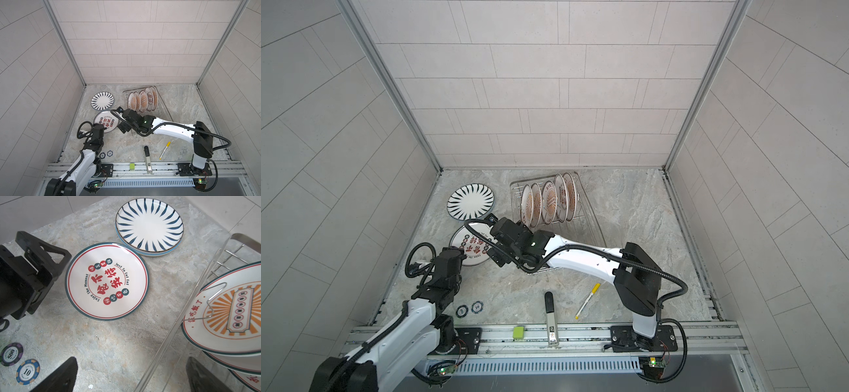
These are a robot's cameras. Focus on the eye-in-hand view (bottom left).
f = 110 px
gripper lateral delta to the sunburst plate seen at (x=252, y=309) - Right by 18.3 cm.
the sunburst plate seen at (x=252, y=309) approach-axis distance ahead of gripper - 7.8 cm.
